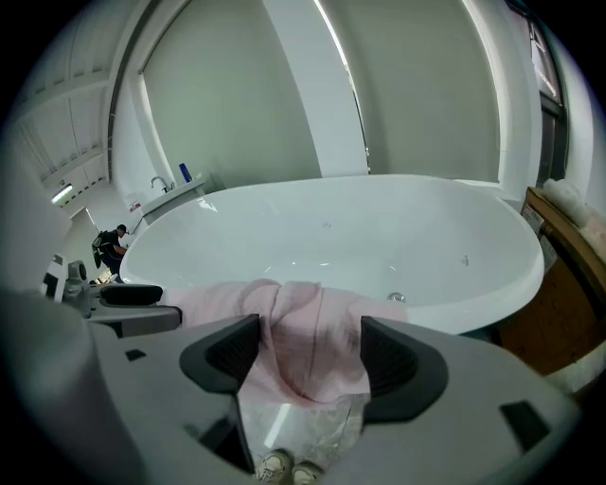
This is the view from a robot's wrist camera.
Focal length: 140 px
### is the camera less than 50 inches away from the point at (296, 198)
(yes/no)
yes

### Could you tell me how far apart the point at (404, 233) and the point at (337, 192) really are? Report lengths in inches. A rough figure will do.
14 inches

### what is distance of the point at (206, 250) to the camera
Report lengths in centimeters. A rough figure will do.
69 centimeters

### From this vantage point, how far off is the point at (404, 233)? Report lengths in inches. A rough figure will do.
21 inches

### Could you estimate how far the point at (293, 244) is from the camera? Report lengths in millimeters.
749 millimeters

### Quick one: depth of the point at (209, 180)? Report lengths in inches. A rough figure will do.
40 inches

